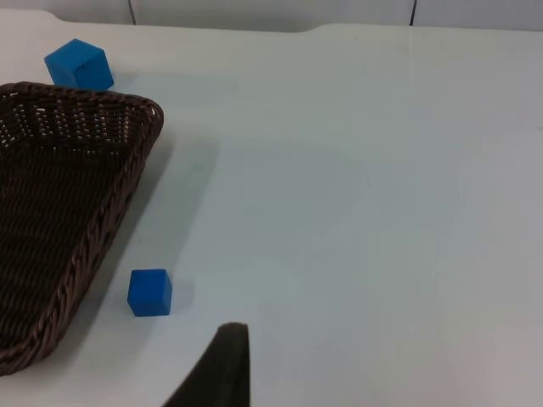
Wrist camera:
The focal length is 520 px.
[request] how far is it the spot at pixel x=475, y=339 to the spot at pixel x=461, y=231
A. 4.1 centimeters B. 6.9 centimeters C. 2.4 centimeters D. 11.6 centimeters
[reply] D
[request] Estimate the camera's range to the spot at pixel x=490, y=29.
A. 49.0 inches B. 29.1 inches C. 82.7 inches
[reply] B
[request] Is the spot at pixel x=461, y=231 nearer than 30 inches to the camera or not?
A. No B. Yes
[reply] B
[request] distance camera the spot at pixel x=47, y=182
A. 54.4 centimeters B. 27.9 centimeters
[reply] A
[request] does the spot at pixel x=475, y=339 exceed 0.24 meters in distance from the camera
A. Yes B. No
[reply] A
